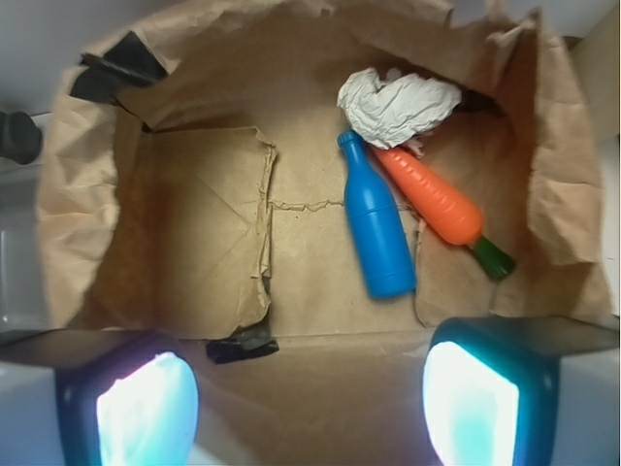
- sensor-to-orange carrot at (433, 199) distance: 20 cm.
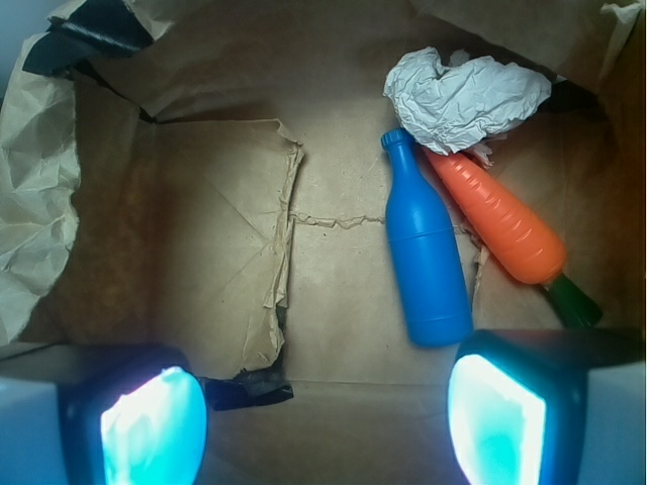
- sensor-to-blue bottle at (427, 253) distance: 16 cm.
